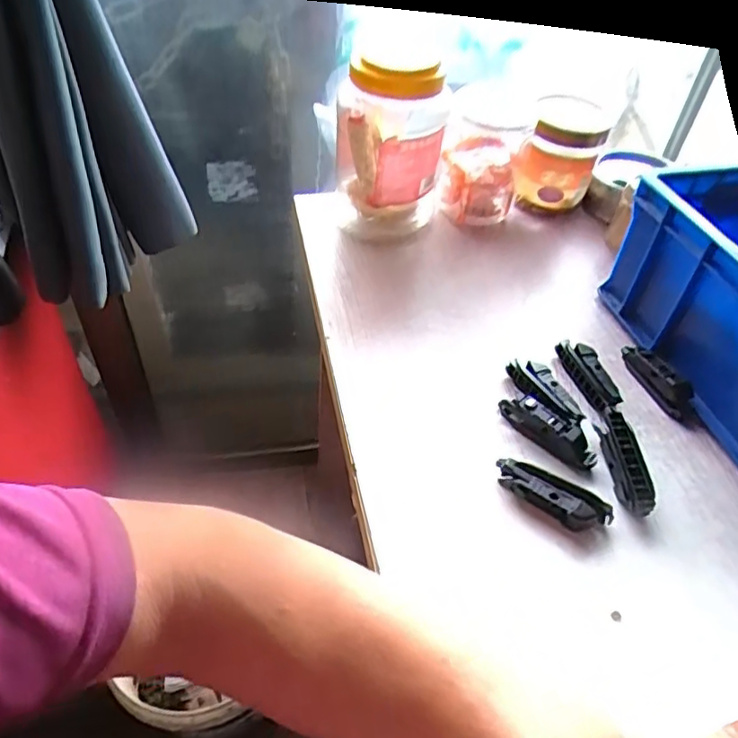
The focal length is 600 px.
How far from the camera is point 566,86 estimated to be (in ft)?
3.495

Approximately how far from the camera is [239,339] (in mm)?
1412

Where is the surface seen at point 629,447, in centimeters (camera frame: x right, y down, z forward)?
(18.4, 5.5, 42.4)

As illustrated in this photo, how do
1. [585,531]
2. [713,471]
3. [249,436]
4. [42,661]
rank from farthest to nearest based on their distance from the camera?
[249,436] → [713,471] → [585,531] → [42,661]

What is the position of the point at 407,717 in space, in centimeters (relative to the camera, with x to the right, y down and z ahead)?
(1.7, 15.9, 27.4)

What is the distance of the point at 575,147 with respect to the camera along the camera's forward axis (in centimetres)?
59.9

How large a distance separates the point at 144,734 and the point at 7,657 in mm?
864

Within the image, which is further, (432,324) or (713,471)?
(432,324)

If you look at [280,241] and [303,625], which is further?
[280,241]

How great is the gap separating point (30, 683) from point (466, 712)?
18.1 centimetres

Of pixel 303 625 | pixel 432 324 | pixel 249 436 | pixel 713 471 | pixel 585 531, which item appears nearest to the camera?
pixel 303 625

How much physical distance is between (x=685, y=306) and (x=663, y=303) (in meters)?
0.022

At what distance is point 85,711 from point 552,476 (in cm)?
84.1

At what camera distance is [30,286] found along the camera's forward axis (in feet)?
2.354

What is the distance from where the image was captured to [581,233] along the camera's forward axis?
653 mm

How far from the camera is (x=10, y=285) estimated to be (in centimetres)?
55.2

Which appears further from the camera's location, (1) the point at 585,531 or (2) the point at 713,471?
(2) the point at 713,471

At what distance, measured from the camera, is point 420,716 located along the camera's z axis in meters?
0.273

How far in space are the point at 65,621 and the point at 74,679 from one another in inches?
1.08

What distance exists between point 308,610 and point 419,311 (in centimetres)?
32.2

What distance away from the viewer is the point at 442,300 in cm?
54.8

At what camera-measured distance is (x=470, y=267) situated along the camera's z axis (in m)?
0.582

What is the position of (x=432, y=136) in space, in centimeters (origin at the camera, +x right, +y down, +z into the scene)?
(5.7, -21.0, 54.1)
